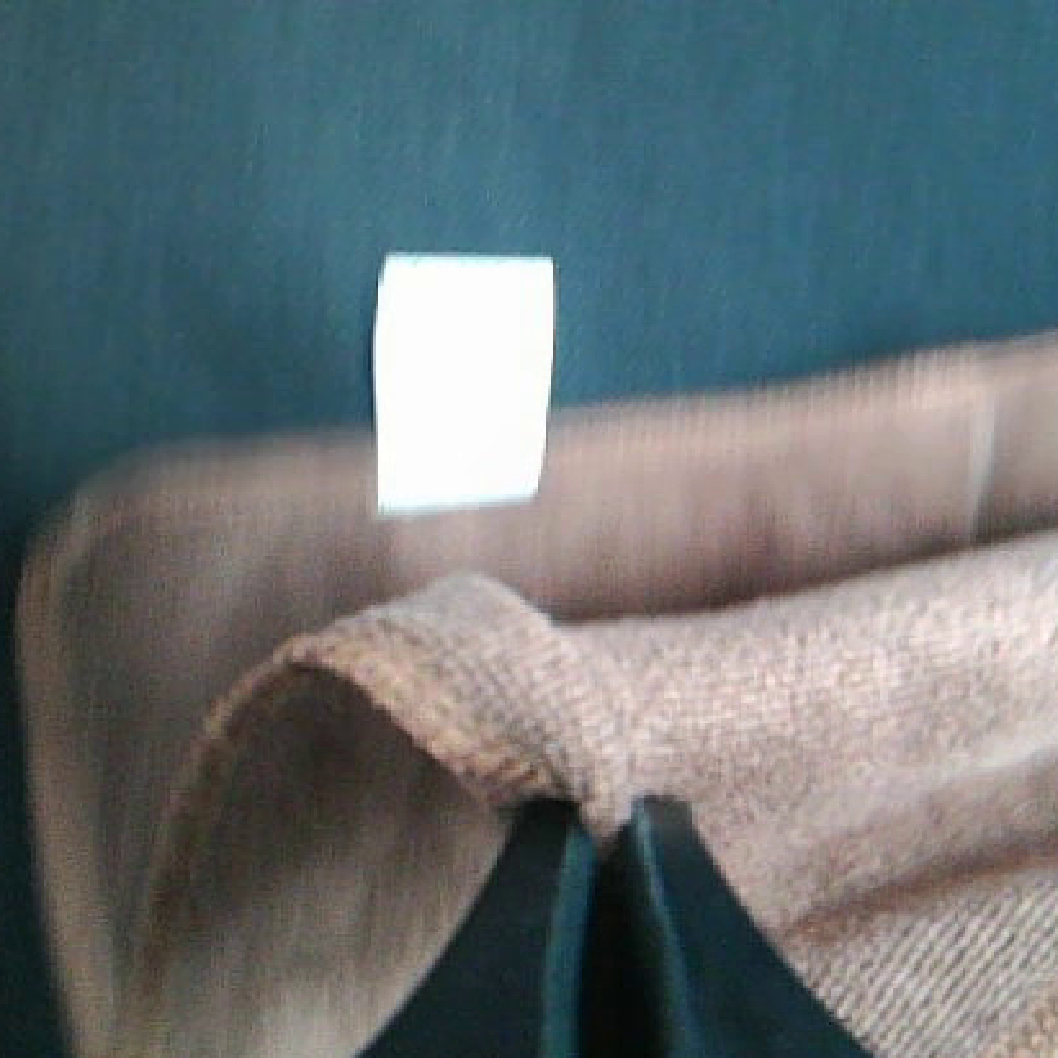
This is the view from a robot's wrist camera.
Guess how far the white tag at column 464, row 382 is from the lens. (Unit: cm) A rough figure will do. It's 21 centimeters away.
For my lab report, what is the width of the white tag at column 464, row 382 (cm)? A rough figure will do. I'd say 3 centimeters.
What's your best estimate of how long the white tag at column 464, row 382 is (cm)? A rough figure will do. My estimate is 4 centimeters.
